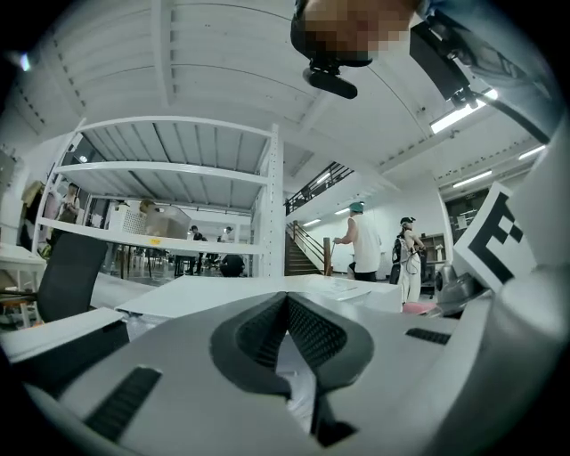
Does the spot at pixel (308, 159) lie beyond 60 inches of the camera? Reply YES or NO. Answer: YES
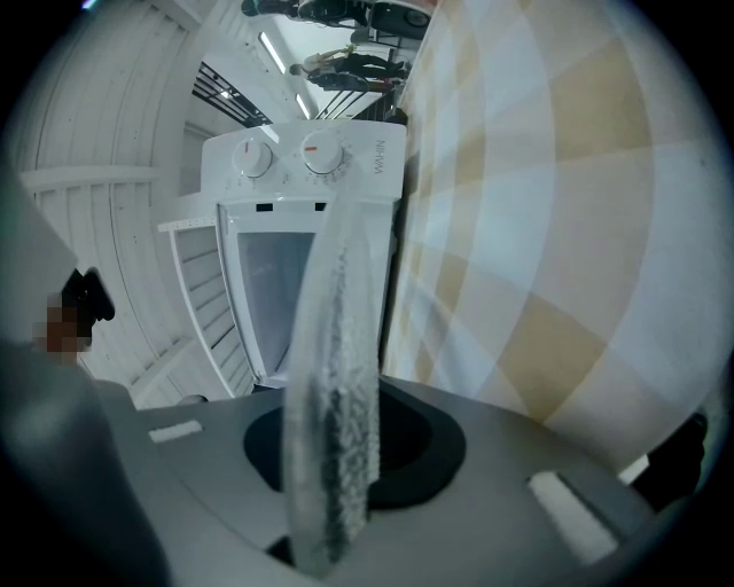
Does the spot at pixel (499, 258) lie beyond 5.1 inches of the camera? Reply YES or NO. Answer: NO
